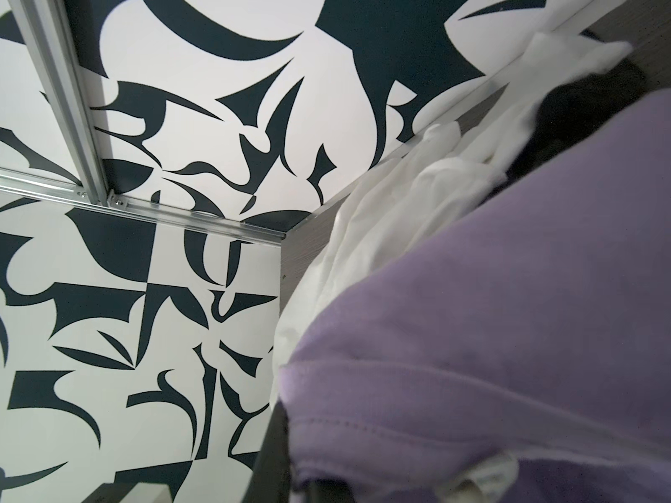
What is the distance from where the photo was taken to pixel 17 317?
42.3 cm

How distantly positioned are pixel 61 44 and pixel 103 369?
50.2 cm

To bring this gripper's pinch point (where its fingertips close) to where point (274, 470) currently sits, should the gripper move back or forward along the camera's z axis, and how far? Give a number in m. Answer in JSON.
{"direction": "back", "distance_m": 0.033}

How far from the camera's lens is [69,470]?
1.386 ft

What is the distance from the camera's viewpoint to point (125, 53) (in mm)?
279

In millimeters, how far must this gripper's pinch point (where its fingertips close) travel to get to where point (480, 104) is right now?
360

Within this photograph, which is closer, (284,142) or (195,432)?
(284,142)

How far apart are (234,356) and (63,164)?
484 mm

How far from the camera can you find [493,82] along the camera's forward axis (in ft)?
1.083

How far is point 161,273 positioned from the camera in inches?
22.70

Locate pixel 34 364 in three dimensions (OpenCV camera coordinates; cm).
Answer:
(-52.9, 18.6, 42.3)

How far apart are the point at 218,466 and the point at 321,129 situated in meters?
0.647

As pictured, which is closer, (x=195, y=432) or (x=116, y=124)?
(x=116, y=124)

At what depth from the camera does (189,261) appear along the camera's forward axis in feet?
2.024

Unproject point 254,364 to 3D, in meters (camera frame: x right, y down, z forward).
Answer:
(-0.197, 0.254, 0.650)

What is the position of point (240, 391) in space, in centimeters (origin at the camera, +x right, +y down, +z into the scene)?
(-22.1, 30.2, 61.8)

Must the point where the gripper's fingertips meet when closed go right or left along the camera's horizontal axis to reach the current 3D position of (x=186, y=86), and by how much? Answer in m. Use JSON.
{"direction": "left", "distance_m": 0.169}

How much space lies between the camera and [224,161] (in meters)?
0.460

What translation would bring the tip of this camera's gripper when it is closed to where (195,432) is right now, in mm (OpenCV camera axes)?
(-279, 302, 455)

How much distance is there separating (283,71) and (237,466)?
697 millimetres

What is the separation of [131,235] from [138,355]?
9.35 inches

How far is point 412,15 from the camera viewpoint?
273mm

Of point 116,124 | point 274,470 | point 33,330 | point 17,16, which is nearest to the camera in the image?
point 274,470

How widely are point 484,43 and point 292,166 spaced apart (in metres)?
0.291

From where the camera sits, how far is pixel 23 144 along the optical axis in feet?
1.256

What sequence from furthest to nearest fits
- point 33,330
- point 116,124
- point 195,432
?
1. point 195,432
2. point 33,330
3. point 116,124

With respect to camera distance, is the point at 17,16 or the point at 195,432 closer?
the point at 17,16
